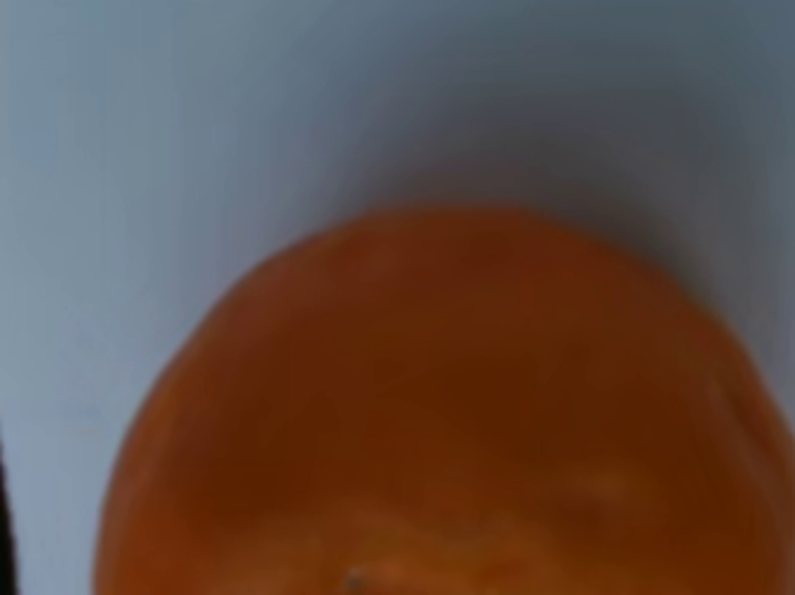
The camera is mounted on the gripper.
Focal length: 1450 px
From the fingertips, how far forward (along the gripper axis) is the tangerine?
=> 0.4 in.
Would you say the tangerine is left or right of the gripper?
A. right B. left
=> B. left
